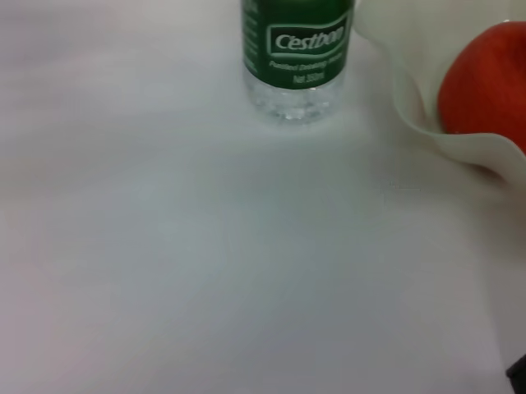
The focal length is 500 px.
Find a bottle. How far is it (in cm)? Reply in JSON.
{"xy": [294, 38], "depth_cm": 24.6}
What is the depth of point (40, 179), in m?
0.271
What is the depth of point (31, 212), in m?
0.258
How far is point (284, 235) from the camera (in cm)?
25.0
